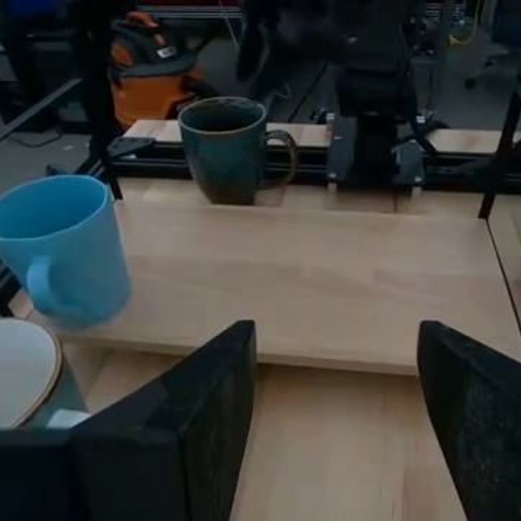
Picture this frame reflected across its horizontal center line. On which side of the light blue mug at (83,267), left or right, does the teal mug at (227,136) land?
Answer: right
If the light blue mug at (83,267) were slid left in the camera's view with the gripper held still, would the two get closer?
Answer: no
